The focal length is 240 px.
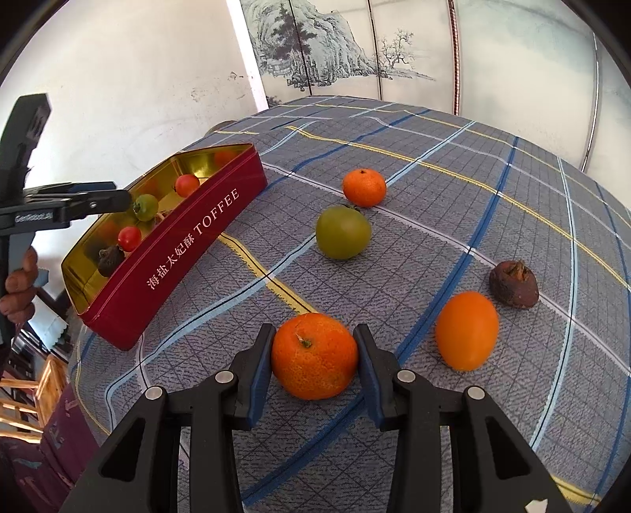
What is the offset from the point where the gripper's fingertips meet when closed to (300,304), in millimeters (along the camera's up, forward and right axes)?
(14, 21, -9)

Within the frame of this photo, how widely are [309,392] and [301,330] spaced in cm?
2.7

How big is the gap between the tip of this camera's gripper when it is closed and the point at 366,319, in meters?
0.031

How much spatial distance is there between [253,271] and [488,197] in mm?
233

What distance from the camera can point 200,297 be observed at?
161 mm

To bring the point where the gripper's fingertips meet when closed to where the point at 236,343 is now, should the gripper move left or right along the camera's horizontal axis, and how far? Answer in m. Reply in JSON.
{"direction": "left", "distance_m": 0.048}

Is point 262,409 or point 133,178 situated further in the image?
point 133,178

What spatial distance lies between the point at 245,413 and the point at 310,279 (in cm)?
10.7

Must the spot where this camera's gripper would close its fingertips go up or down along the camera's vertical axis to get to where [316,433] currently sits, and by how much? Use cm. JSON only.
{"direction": "down", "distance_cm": 4.3}

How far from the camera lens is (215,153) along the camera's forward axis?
0.864 ft

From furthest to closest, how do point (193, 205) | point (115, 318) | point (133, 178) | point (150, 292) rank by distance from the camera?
point (133, 178) > point (193, 205) > point (150, 292) > point (115, 318)

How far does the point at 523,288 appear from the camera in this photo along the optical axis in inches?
4.20

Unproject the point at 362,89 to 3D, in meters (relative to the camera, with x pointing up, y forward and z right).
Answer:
(0.911, 0.974, 0.246)

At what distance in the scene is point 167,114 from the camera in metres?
1.154

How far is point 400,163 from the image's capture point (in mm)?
251

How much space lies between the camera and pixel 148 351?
0.415 feet

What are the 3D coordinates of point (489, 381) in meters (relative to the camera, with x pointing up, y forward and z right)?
(-0.061, 0.095, 0.094)

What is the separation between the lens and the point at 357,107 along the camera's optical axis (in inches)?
18.31

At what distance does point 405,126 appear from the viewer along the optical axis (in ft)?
1.112

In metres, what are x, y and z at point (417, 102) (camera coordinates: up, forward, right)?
(0.677, 0.752, 0.419)

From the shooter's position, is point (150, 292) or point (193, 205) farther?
point (193, 205)

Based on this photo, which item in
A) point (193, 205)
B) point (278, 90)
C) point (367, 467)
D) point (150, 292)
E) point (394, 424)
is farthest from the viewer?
point (278, 90)

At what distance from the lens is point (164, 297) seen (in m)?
0.169

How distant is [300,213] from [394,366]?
6.31 inches

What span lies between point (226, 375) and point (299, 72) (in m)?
1.624

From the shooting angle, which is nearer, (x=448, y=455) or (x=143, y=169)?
(x=448, y=455)

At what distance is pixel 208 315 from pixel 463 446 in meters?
0.152
